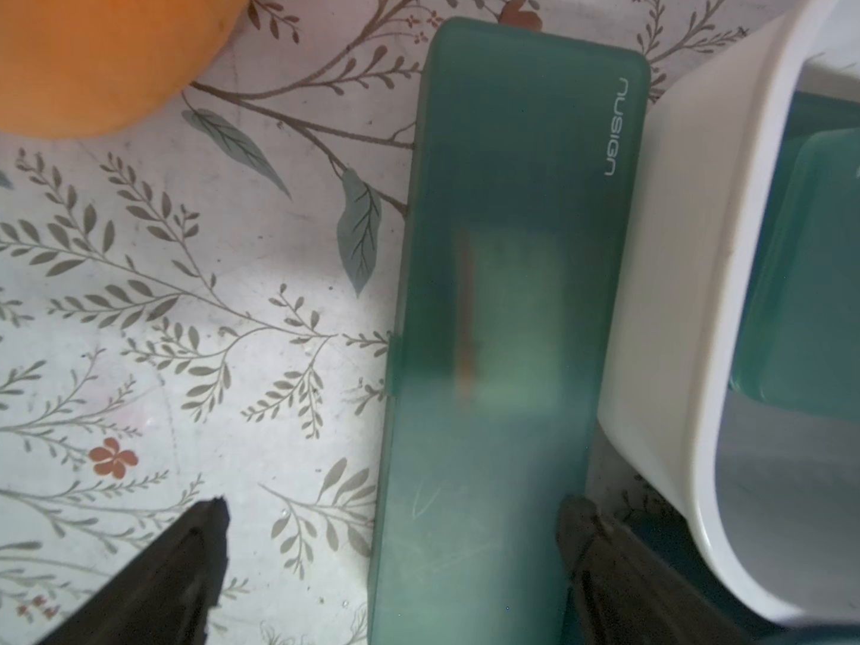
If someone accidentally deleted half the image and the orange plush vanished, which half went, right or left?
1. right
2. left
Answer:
2
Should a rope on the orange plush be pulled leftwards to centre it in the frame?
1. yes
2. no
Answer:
2
